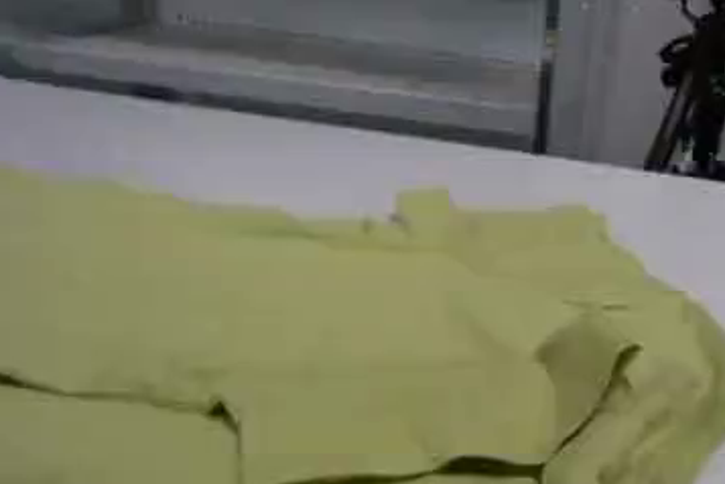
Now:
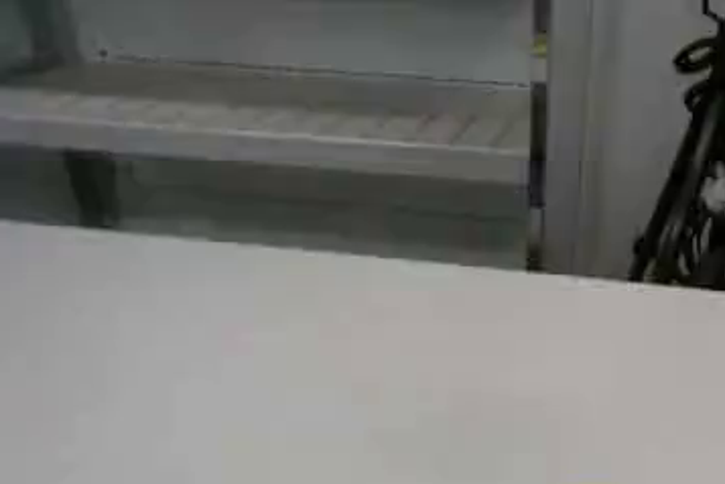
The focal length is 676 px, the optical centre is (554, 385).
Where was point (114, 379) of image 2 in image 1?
[284, 178]
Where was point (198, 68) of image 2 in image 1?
[259, 34]
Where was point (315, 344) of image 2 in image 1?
[400, 175]
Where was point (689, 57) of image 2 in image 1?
[671, 50]
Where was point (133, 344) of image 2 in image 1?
[288, 166]
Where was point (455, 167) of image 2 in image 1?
[477, 120]
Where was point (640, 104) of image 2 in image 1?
[632, 91]
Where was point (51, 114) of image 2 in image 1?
[148, 59]
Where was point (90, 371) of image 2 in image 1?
[268, 173]
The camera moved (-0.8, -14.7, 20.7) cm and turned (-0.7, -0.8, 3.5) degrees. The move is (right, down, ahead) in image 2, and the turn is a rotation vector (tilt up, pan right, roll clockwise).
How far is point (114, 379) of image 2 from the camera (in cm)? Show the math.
Same point in image 1: (284, 178)
Lens distortion: small
Corrected for the turn = (284, 178) rotated by (0.7, 0.8, -3.5) degrees = (282, 187)
Shift in y = 187 - 379 = -192 px
Pixels from centre = 187 - 385 = -198 px
Depth = (focal length * move down - pixels from centre * move ahead) / shift = (676 * (-14.7) - (-198) * 20.7) / (-192) = (-9937.2 - (-4098.6)) / (-192) = -5838.6 / (-192) = 30.4 cm
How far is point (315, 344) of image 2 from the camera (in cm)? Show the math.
Same point in image 1: (400, 175)
Lens distortion: small
Corrected for the turn = (400, 175) rotated by (0.7, 0.8, -3.5) degrees = (397, 176)
Shift in y = 176 - 344 = -168 px
Pixels from centre = 176 - 385 = -209 px
Depth = (focal length * move down - pixels from centre * move ahead) / shift = (676 * (-14.7) - (-209) * 20.7) / (-168) = (-9937.2 - (-4326.3)) / (-168) = -5610.9 / (-168) = 33.4 cm
